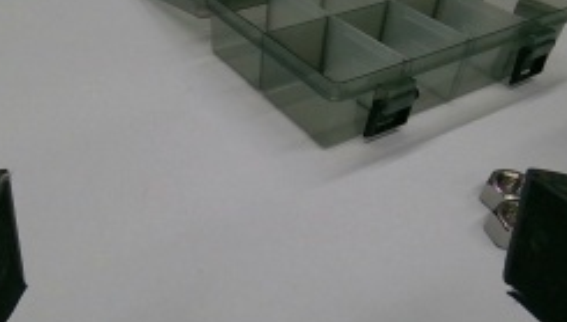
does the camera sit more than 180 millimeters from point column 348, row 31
Yep
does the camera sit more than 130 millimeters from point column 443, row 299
Yep
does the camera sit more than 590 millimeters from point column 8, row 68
Nope
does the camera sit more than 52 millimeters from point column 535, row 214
Yep
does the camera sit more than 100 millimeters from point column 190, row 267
Yep
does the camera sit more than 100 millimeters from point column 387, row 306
Yep
